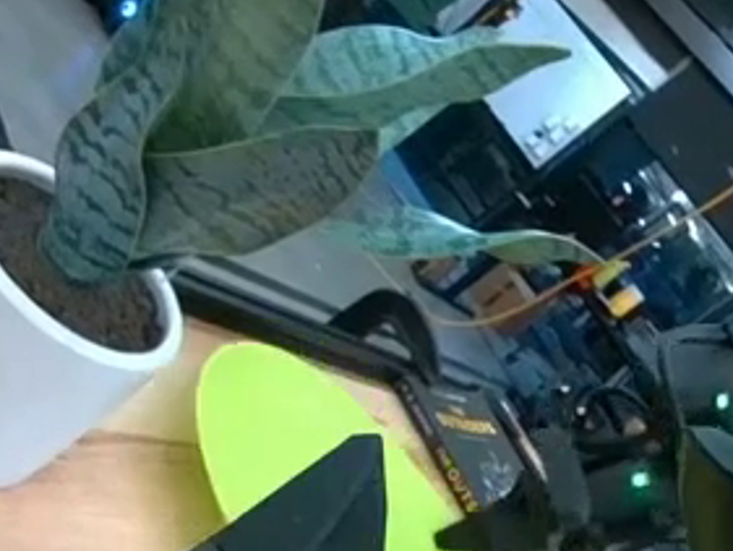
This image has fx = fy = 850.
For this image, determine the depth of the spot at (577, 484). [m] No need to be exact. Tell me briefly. Maybe 0.5 m.
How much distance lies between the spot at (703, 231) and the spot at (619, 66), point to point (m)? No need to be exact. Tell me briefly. roughly 1.0 m
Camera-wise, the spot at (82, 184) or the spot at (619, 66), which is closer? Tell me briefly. The nearer one is the spot at (82, 184).
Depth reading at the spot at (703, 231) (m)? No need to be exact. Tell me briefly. About 4.2 m from the camera.
